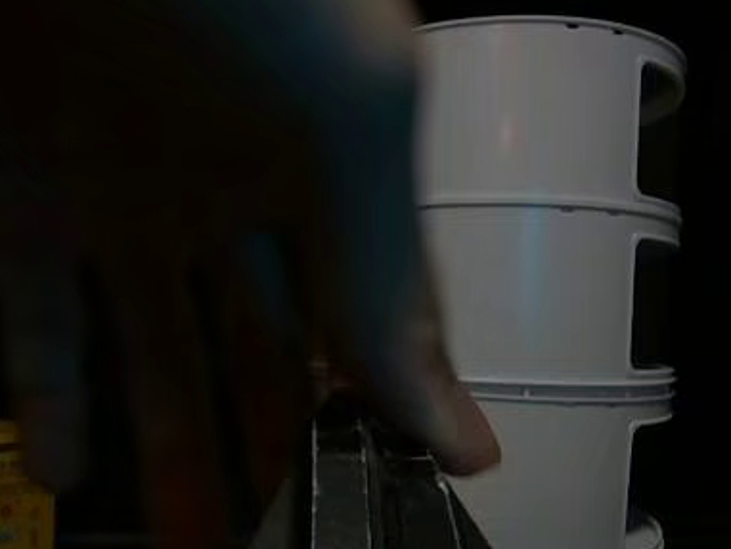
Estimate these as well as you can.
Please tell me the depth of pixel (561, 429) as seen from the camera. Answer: It's roughly 42.9 centimeters from the lens.
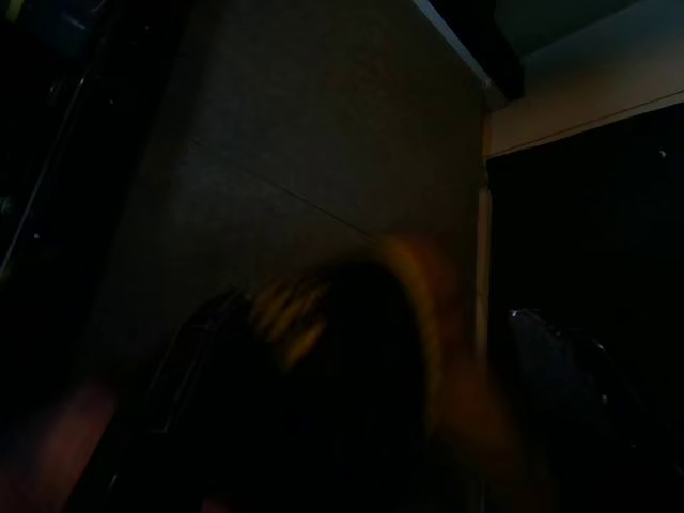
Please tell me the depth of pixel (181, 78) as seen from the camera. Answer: It's roughly 52.8 centimeters from the lens.
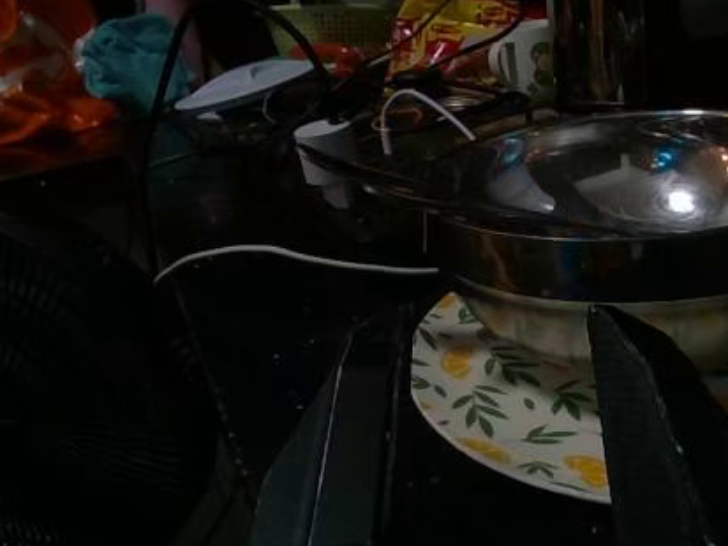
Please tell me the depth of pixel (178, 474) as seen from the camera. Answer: It's roughly 57.5 centimeters from the lens.
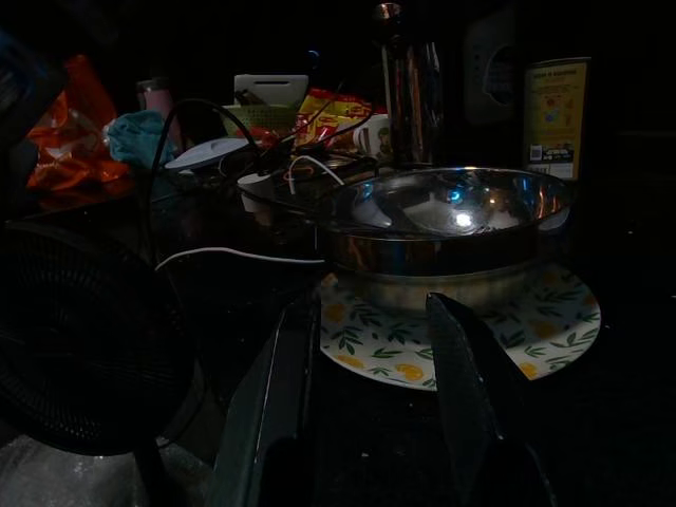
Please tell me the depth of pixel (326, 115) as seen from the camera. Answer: It's roughly 84.0 centimeters from the lens.
